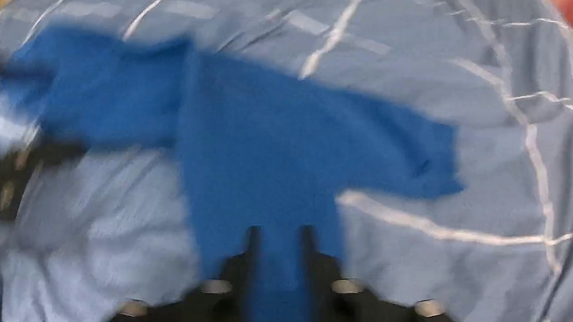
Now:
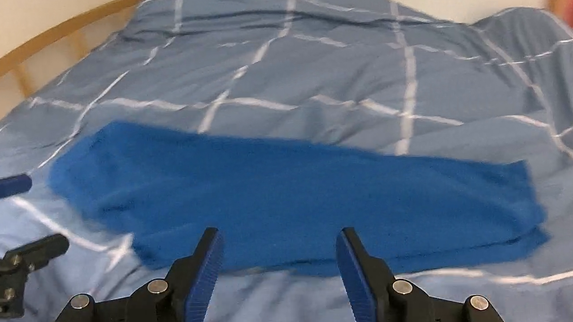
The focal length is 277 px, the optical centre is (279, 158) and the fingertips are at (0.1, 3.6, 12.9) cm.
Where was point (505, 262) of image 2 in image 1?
[398, 196]
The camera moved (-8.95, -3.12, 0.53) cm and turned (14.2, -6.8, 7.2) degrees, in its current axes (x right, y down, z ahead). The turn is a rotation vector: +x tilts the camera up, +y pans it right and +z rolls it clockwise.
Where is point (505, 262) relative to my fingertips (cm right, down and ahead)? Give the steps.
In image 1: (398, 196)
Lens distortion: too large to triangulate
Depth ≈ 19.5 cm
Right of the camera ≈ 23.1 cm
Down from the camera ≈ 10.6 cm
From the fingertips = (right, down, depth) − fingertips = (23.1, 10.6, 19.5) − (0.1, 3.6, 12.9) = (23.0, 7.0, 6.6) cm
Would closing now pinch that exact spot? no
